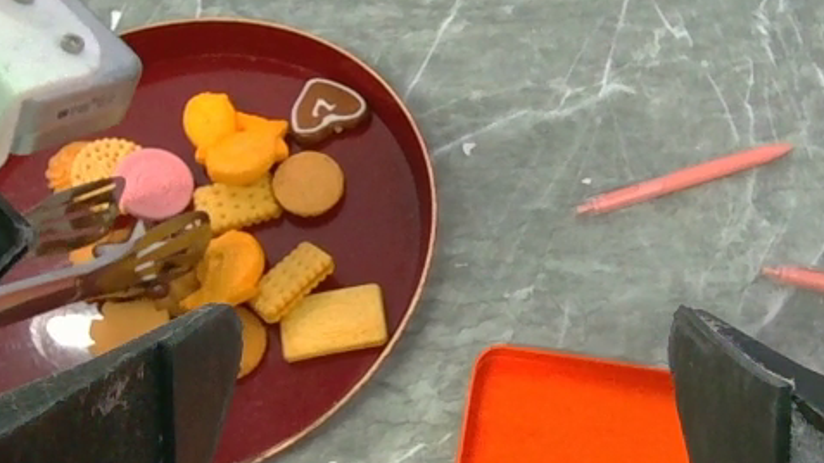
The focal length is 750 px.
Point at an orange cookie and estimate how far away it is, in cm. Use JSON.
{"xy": [308, 182], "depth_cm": 44.2}
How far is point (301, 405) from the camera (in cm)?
38.8
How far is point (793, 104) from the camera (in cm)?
48.5
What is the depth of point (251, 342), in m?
0.401
